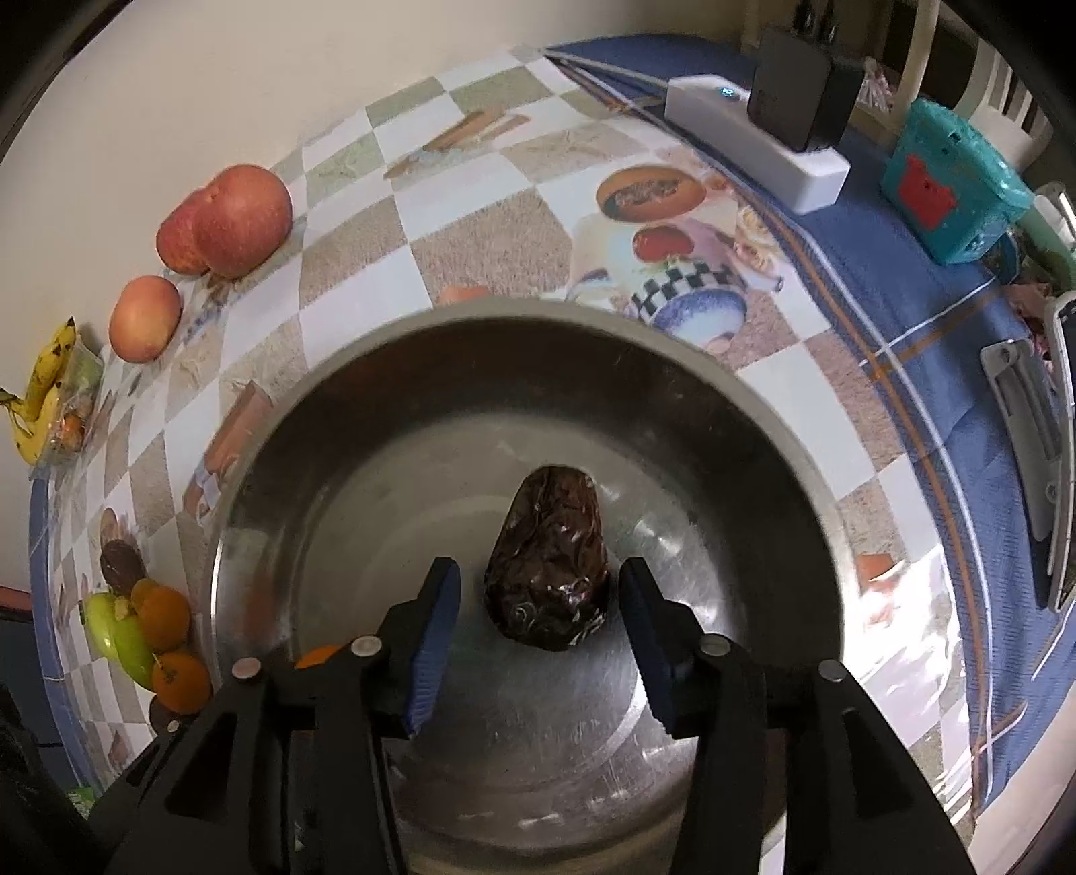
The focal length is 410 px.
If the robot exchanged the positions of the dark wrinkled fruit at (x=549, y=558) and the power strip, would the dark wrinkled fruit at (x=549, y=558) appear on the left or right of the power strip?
right

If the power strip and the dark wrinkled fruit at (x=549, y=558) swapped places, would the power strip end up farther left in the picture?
yes

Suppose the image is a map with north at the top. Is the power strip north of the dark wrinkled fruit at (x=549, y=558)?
yes

